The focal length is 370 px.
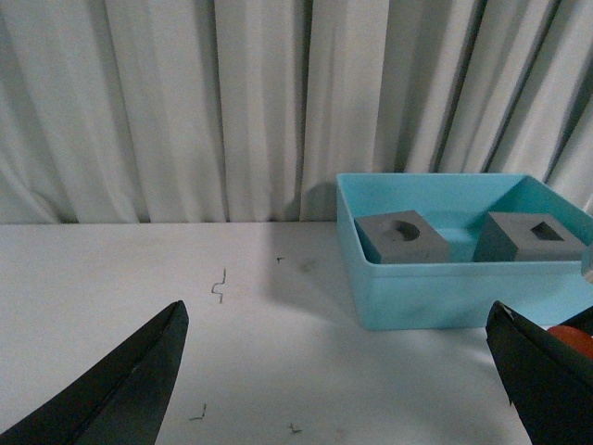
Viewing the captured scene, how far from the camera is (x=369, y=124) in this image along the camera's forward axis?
1.780 feet

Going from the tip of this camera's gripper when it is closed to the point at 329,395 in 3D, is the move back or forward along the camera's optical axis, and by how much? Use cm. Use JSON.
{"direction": "forward", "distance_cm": 25.9}

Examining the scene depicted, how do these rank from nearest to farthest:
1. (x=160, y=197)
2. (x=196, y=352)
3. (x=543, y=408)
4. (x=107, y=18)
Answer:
(x=543, y=408) < (x=196, y=352) < (x=107, y=18) < (x=160, y=197)

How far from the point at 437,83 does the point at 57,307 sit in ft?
1.916

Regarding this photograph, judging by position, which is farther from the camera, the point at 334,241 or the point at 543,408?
the point at 334,241

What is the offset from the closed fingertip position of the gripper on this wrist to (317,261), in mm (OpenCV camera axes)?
(22, 29, 444)

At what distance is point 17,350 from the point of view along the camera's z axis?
0.402m

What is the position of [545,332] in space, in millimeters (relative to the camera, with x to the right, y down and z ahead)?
(58, 24, 86)

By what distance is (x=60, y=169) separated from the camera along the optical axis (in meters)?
0.546

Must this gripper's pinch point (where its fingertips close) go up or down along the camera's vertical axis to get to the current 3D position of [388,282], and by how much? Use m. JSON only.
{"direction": "down", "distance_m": 0.035}

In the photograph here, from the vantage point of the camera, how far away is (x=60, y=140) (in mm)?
520

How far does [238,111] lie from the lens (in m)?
0.513

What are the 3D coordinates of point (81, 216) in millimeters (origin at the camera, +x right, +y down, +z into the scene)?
(-356, -19, 607)

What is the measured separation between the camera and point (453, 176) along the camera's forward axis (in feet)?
1.901

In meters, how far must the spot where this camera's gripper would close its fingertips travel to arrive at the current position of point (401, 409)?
0.304

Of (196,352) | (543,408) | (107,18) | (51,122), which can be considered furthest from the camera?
(51,122)

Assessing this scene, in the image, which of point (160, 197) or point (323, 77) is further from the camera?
point (160, 197)

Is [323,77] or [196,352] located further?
[323,77]

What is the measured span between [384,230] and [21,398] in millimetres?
432

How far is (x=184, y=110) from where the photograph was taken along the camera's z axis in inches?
20.28

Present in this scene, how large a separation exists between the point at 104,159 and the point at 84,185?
60 mm

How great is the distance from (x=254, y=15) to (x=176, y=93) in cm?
14.5

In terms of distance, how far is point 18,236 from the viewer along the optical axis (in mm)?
589

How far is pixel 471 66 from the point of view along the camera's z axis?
51.3cm

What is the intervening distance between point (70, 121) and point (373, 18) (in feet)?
1.402

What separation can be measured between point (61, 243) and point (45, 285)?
0.103 m

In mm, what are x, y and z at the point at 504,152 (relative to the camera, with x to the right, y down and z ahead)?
(334, -121, 589)
